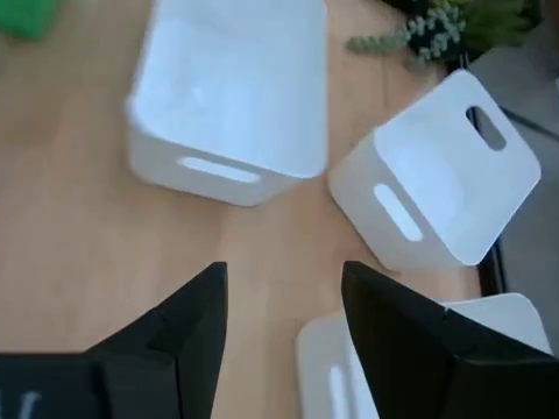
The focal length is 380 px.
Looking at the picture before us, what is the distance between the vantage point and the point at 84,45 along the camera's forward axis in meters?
0.294

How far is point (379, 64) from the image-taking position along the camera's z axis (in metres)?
0.465

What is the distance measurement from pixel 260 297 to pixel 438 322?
0.235 m

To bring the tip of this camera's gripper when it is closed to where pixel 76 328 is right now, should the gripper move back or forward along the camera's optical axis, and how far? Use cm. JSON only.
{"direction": "forward", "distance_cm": 12.0}

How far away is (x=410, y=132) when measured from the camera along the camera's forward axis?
1.441ft

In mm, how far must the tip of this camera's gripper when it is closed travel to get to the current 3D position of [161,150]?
154

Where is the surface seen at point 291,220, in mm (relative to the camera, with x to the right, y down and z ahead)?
(10, 10, 334)

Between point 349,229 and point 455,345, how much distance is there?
11.84 inches

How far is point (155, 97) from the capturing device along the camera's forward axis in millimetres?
307

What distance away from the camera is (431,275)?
392 mm

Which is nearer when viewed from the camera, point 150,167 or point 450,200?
point 150,167

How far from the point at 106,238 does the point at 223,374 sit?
127mm

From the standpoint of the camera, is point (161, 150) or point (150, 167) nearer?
point (161, 150)

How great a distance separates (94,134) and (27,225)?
0.273 ft

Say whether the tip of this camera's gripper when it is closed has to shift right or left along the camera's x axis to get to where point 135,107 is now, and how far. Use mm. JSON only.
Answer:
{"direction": "left", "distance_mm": 87}

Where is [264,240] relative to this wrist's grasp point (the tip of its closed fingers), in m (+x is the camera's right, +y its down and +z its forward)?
(-0.014, 0.007, 0.206)

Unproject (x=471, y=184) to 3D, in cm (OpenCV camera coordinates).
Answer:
(21.3, -2.8, 43.9)

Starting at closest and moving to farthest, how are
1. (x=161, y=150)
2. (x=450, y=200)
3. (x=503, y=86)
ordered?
1. (x=161, y=150)
2. (x=450, y=200)
3. (x=503, y=86)

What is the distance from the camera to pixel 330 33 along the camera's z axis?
443 millimetres

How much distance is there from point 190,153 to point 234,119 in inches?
4.51

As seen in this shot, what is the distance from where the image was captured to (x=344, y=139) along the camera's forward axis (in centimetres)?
39.7

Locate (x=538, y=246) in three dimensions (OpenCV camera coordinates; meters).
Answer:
(1.207, 0.172, 1.858)

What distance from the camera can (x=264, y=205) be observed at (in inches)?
12.86

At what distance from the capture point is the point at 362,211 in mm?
339

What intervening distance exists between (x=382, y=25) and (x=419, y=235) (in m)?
0.315

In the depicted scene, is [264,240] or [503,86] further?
[503,86]

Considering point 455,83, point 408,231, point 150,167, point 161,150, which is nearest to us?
point 161,150
